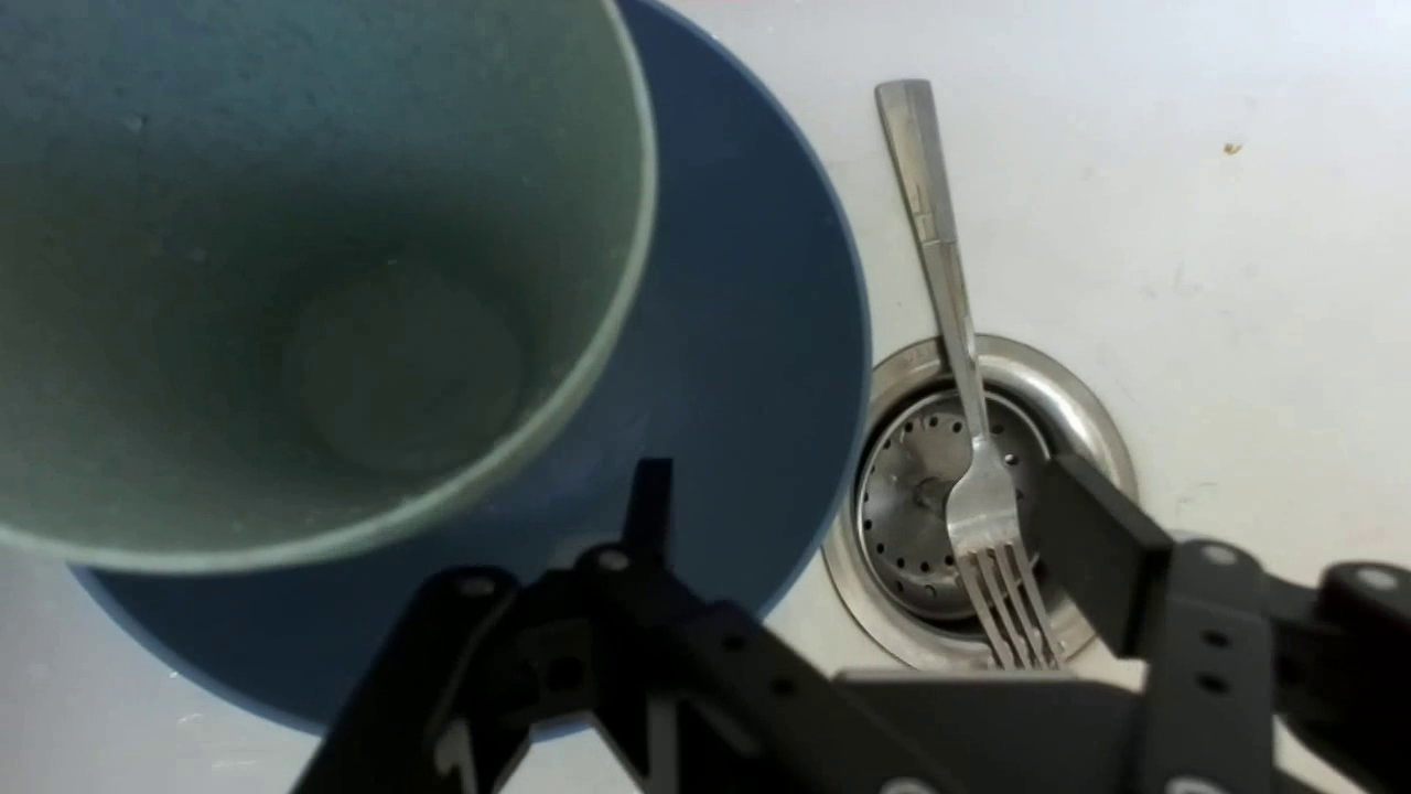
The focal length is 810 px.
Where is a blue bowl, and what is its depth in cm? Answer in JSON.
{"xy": [732, 389], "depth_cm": 22.1}
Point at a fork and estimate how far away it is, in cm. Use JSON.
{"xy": [977, 508], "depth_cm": 27.1}
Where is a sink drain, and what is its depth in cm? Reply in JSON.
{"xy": [889, 558], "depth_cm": 26.5}
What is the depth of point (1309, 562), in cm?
27.9
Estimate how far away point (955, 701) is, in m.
0.092
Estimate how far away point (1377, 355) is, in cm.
29.3
